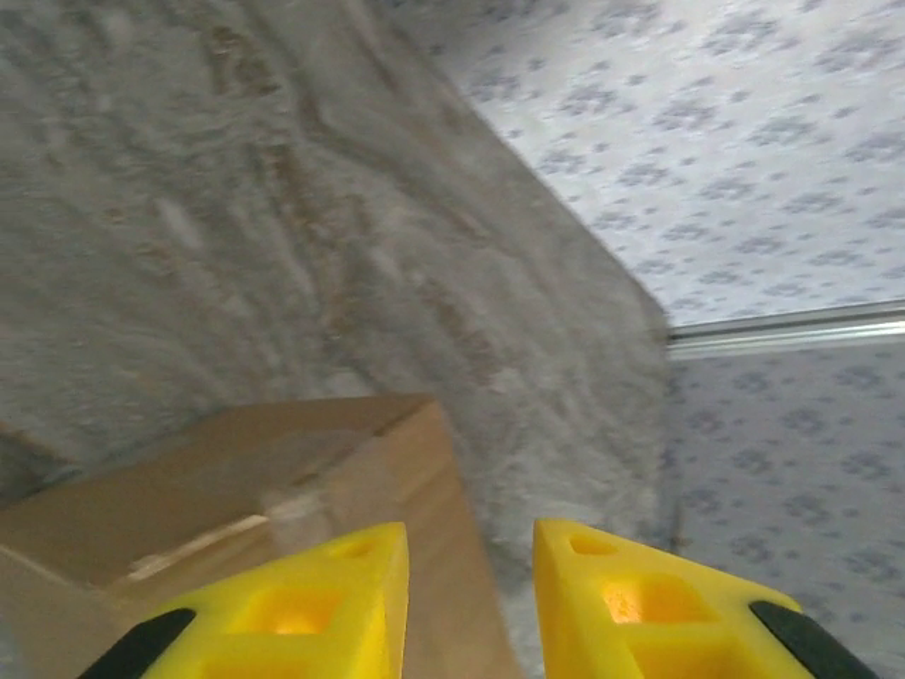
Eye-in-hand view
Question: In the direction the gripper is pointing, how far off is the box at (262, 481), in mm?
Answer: 73 millimeters

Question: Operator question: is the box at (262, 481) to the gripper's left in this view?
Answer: Yes

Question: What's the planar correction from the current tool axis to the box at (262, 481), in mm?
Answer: 66 millimeters left and 47 millimeters down

